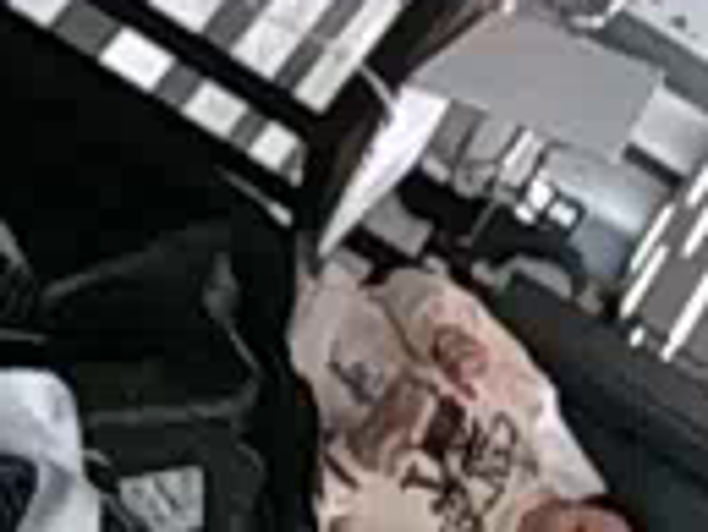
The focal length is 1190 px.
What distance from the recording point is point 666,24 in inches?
411.44

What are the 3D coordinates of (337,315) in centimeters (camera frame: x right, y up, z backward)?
(-2.0, -7.1, -163.4)

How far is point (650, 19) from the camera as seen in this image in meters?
10.463

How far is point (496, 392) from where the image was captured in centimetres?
163.5

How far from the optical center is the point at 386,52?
4.496 feet

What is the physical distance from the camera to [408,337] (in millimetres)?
1624

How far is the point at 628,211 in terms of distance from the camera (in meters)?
10.815

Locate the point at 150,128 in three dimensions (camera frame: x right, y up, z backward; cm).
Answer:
(-28.7, 19.2, -174.8)

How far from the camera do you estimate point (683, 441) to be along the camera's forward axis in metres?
1.863

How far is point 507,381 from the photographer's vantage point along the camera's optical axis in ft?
5.391

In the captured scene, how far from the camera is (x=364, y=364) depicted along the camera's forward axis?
1.612 metres
